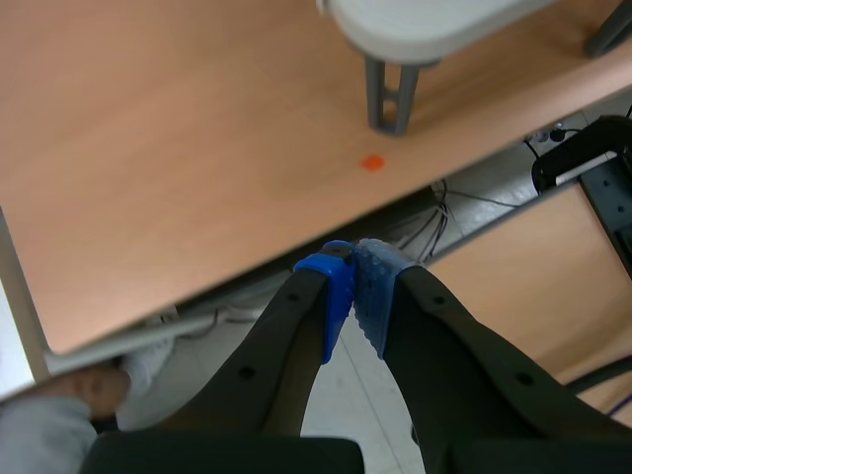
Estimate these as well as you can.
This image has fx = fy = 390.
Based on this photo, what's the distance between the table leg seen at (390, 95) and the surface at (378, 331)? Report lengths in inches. About 12.7 in.
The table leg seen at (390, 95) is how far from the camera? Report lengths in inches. Estimated at 15.1 in.
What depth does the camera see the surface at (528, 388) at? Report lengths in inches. Looks like 2.5 in.
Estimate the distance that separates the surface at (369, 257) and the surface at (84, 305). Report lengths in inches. Roughly 19.9 in in a straight line.
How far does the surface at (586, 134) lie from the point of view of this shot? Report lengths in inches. Roughly 16.9 in from the viewpoint.
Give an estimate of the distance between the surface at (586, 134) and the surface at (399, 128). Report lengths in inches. Estimated: 8.2 in.
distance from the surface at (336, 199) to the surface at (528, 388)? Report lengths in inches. 16.3 in
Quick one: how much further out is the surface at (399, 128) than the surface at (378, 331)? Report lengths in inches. The surface at (399, 128) sits 12.7 in further back.
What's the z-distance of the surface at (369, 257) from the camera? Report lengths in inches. About 4.7 in from the camera.
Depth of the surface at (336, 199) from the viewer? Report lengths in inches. The surface at (336, 199) sits about 18.5 in away.
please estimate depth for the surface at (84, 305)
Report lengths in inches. Close to 19.8 in.
